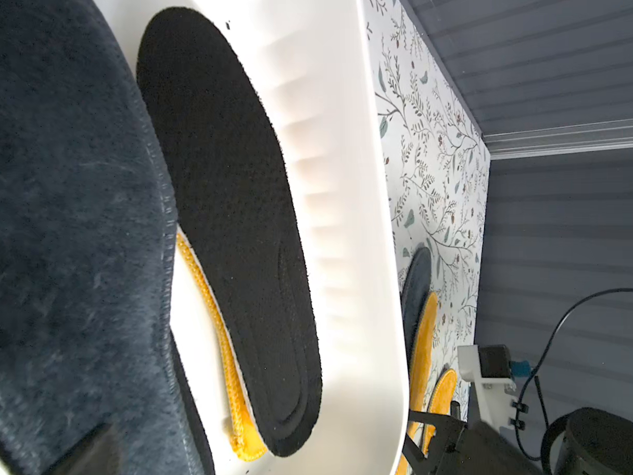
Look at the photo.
- Looking at the image, is the black insole at x=215, y=132 situated on the gripper's left or right?
- Left.
- Determine the axial distance between the fingertips and the black insole at x=215, y=132.
- 11.5 cm.
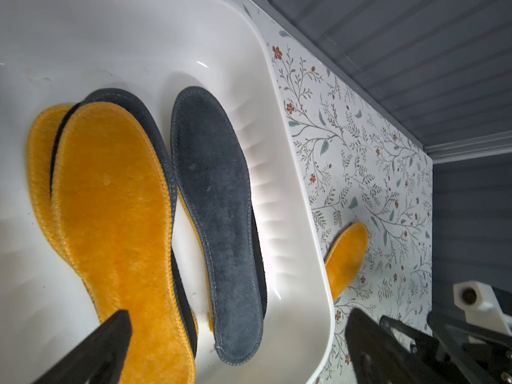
- Looking at the image, is the orange-yellow insole at x=345, y=258 situated on the gripper's left or right?
- Right.
- Determine the axial distance between the fingertips and the orange-yellow insole at x=345, y=258.
- 22.1 cm.
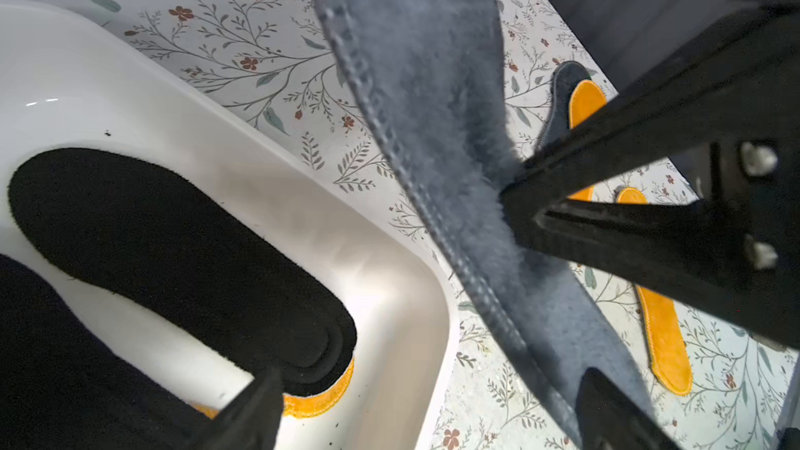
- Looking at the image, is the black insole at x=110, y=215 situated on the gripper's left or right?
- Left.
- Determine the axial distance between the fingertips and the black insole at x=110, y=215.
- 12.8 cm.
